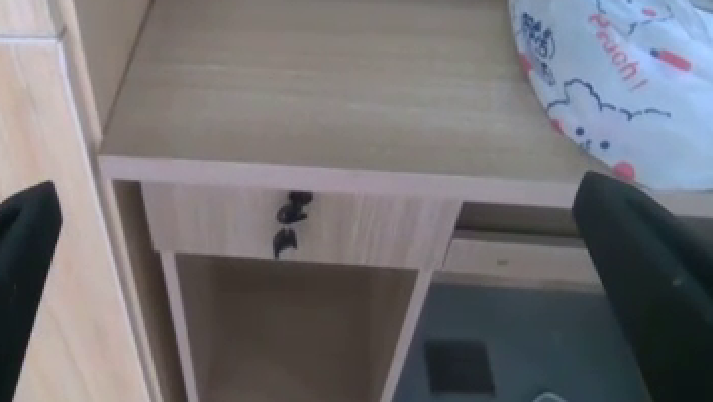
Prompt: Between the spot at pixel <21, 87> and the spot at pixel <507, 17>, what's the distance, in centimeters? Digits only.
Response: 47.3

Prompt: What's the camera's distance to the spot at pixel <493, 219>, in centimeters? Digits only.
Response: 62.7

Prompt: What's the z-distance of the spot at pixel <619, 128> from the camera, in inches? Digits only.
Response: 22.0

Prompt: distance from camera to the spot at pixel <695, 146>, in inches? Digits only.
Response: 21.4

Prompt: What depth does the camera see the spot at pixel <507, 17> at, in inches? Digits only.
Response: 27.8

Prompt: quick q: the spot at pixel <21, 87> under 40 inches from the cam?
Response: Yep.

